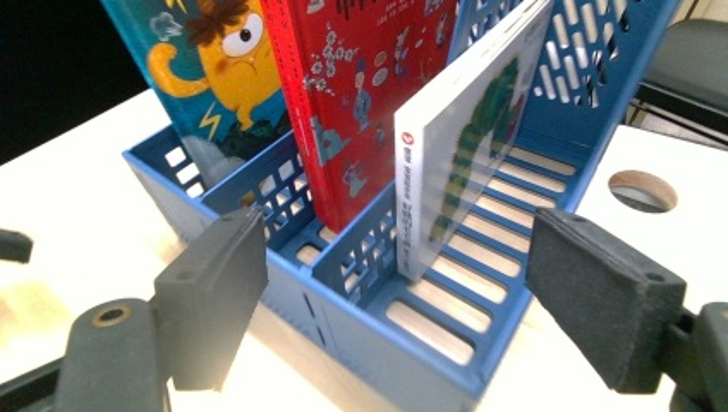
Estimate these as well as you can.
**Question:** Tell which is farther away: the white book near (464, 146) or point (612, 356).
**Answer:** white book near (464, 146)

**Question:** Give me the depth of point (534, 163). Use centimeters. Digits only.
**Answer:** 32.8

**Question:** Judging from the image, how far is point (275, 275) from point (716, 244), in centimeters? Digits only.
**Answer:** 30.2

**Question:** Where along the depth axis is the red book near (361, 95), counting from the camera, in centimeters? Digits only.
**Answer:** 24.1

